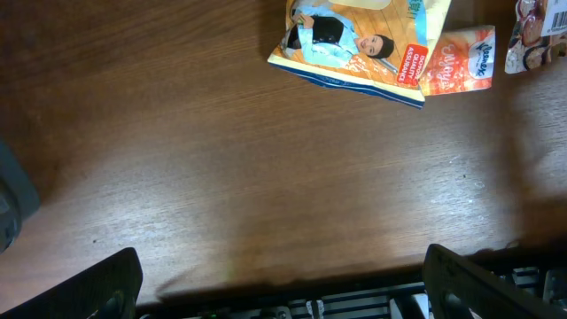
Input: From the wrist cam's point of view, where is the snack packet at column 357, row 45 relative to the gripper's aim, horizontally and vertically?
Output: 5.6 cm right, 5.5 cm up
Input: Along the tool's pointing axis, how far past the tip is the snack packet at column 357, row 45?
Output: 16.2 cm
